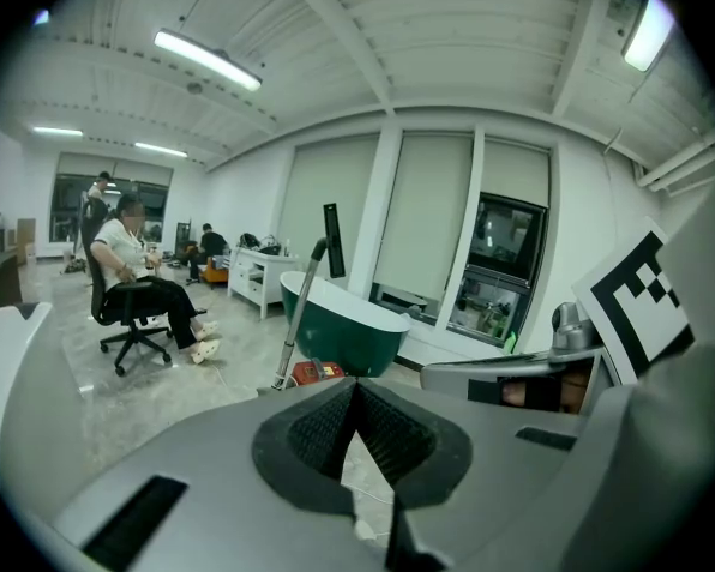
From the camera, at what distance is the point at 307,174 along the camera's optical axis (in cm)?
242.6

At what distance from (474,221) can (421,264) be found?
2.141ft

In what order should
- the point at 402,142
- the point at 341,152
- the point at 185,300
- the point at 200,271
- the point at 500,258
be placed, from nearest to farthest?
the point at 185,300, the point at 500,258, the point at 402,142, the point at 341,152, the point at 200,271

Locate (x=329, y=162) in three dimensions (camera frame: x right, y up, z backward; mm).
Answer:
(-390, 1740, -2246)

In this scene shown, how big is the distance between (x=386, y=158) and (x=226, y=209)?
3591 mm

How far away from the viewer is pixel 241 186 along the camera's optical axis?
300.2 centimetres

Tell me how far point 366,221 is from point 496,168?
1.488 m

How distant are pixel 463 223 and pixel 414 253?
1.866ft

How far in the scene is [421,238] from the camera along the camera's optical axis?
5.854 ft

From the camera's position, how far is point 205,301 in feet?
6.715

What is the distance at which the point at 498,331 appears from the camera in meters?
1.568

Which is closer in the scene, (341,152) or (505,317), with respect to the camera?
(505,317)

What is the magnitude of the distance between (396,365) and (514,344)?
3.975 feet

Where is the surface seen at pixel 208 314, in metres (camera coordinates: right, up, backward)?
(-1.754, -0.336, -1.753)

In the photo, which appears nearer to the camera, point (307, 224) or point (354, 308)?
point (354, 308)

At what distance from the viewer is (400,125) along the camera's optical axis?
1.636 meters

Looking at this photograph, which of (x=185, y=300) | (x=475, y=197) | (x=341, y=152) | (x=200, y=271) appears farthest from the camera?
(x=200, y=271)

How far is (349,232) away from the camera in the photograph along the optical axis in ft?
7.076

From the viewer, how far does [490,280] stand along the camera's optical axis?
156.1 cm

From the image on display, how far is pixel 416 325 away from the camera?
175.6 centimetres

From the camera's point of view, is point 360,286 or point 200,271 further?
point 200,271

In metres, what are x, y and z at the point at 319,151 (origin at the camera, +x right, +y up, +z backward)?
(-0.556, 2.013, -2.319)

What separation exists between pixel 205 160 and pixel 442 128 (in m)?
5.627
